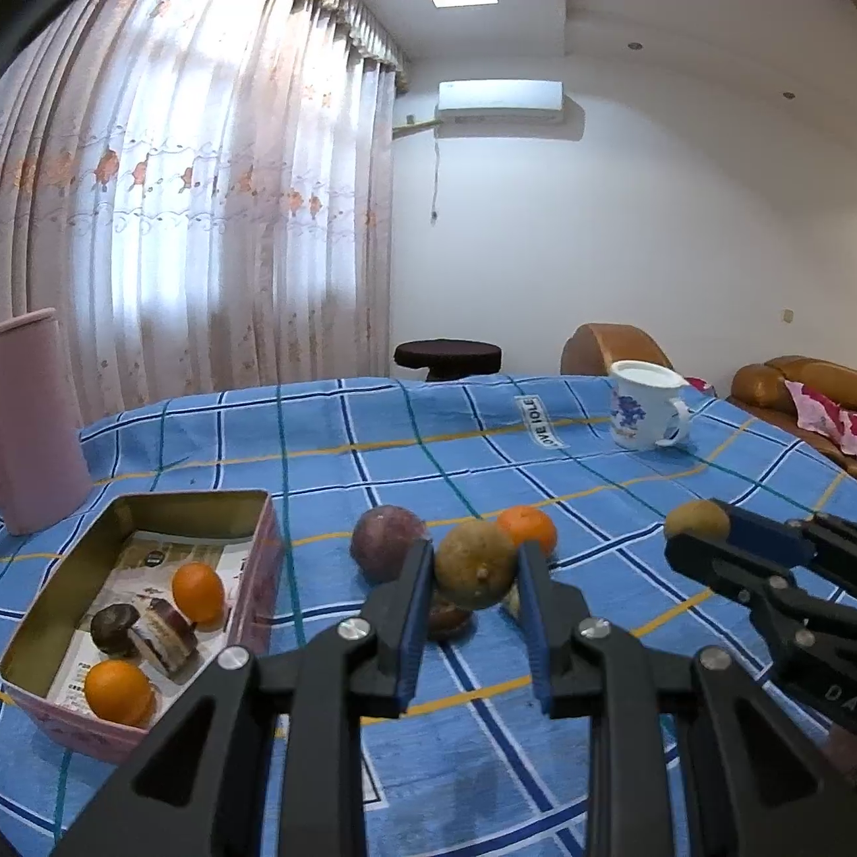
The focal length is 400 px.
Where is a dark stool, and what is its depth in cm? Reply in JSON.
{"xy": [447, 353], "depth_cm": 210.9}
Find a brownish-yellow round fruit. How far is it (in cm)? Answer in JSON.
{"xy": [477, 575], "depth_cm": 10.9}
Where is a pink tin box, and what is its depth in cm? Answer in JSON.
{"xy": [260, 561], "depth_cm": 20.7}
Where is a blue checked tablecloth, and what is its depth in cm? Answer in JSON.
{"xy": [368, 462], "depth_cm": 41.6}
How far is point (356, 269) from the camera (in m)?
2.03
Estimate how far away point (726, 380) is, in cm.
242.4
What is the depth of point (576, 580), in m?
0.27
